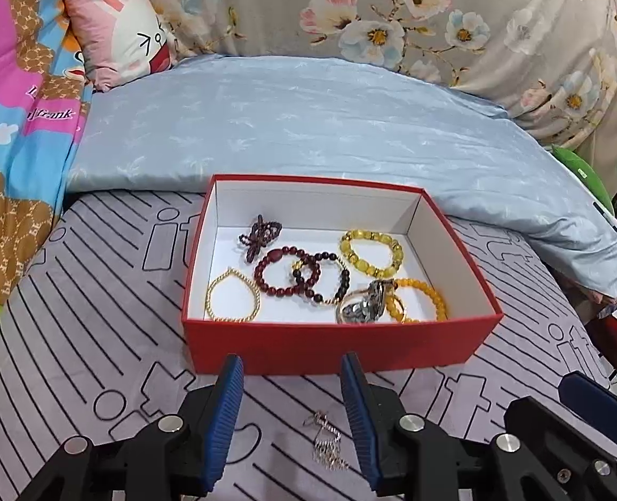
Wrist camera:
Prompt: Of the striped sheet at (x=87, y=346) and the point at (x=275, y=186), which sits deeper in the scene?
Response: the point at (x=275, y=186)

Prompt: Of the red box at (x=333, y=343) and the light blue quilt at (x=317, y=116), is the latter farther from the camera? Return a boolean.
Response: true

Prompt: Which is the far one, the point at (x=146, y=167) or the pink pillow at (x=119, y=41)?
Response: the pink pillow at (x=119, y=41)

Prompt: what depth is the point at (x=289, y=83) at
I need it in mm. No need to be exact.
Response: 771 millimeters

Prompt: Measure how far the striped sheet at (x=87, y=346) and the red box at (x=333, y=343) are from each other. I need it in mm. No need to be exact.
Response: 194 millimeters

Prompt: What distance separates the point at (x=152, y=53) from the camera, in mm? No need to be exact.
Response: 753 millimeters

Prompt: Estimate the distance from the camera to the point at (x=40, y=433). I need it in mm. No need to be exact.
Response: 146 millimeters

